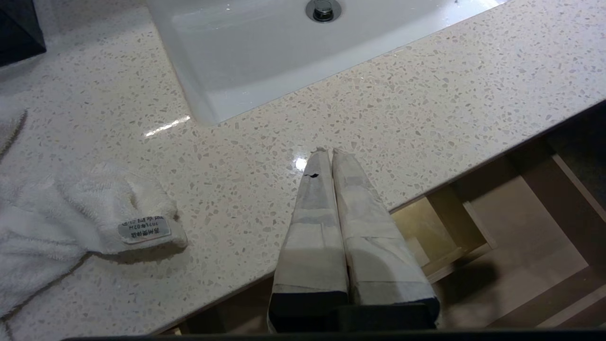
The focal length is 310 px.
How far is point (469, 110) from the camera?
0.255 meters

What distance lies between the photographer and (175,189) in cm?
23.3

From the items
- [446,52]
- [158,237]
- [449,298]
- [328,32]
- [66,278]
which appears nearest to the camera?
[158,237]

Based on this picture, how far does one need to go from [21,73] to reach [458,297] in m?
0.870

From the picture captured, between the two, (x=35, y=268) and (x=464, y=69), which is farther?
(x=464, y=69)

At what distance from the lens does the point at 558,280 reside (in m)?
0.741

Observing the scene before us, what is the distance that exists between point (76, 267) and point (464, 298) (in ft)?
2.591

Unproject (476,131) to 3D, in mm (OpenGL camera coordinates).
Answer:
(142, 37, -248)

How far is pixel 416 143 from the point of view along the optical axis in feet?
0.802

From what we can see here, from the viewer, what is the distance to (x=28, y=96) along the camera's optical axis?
264mm

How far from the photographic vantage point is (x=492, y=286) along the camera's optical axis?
29.10 inches

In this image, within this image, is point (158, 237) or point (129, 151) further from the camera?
point (129, 151)

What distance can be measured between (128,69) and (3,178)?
0.126 m

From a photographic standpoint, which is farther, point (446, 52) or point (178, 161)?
point (446, 52)

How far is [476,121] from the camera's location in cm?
25.1

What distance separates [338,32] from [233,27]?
164mm

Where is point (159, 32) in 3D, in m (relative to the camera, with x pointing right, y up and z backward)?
(-0.137, 0.138, -0.290)

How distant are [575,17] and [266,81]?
0.344 m

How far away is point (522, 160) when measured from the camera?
2.632 feet

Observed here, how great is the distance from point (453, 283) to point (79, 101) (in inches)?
31.87

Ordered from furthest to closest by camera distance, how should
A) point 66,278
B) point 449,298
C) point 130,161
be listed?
point 449,298 > point 130,161 > point 66,278

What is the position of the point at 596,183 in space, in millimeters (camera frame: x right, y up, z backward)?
(749, -18, -768)

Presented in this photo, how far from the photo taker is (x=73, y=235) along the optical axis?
0.201 meters
